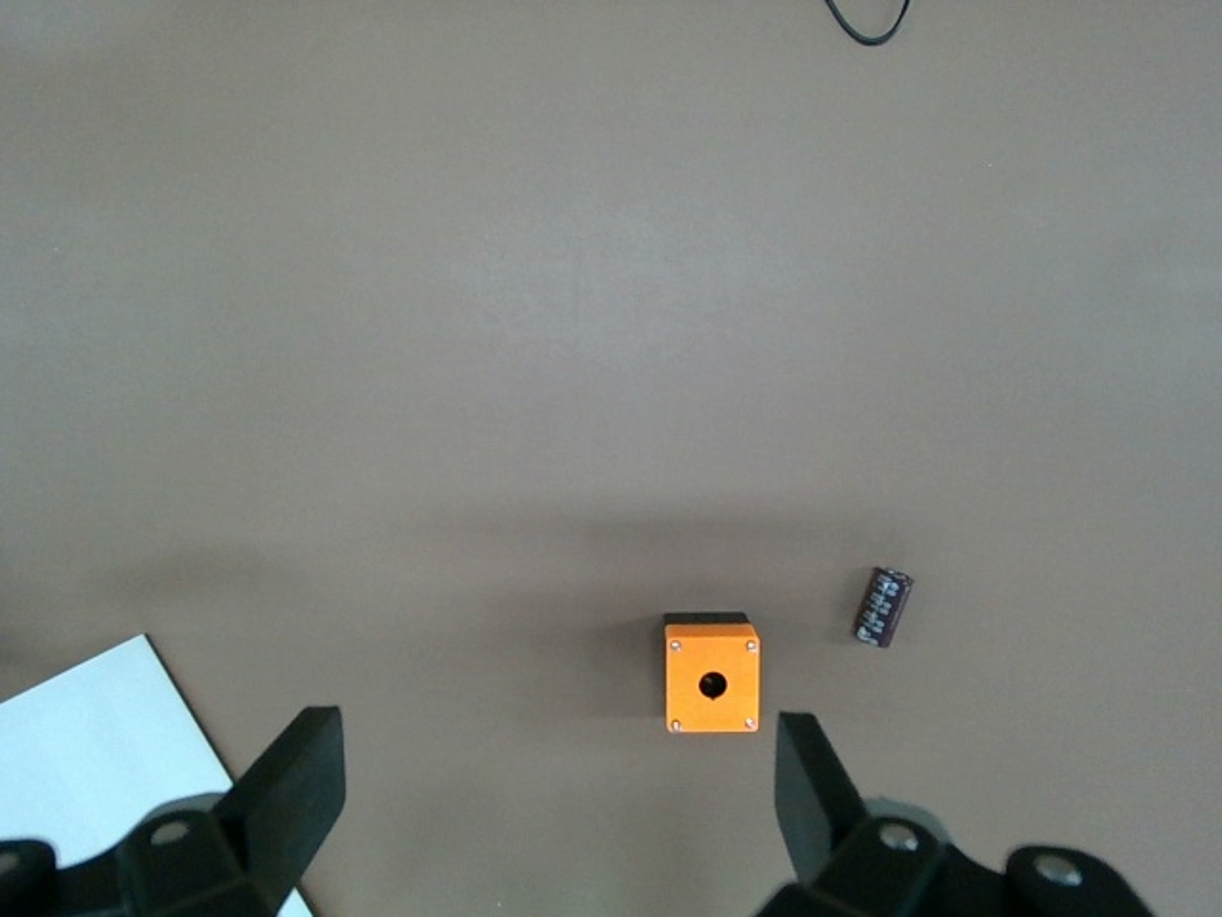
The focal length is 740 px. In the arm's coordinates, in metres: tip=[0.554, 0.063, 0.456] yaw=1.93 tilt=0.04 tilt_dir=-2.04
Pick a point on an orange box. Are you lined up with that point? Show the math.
Orange box: pixel (715, 650)
Where the gripper would land: (614, 486)
Offset right in the picture ≈ 0.078 m
Offset up in the picture ≈ -0.124 m
Picture right, in the arm's axes = (cos(yaw), sin(yaw)) = (cos(1.93), sin(1.93)) = (-0.352, 0.936)
Picture up, in the arm's axes = (-sin(yaw), cos(yaw)) = (-0.936, -0.352)
Move = offset right × picture right + offset up × picture up = 0.078 × (-0.352, 0.936) + (-0.124) × (-0.936, -0.352) = (0.089, 0.117) m
Target = tip + move = (0.554, 0.063) + (0.089, 0.117) = (0.643, 0.180) m
Distance to move = √(0.089² + 0.117²) = 0.147 m
Lined up (within 0.02 m)? 0.147 ≥ 0.02, so no
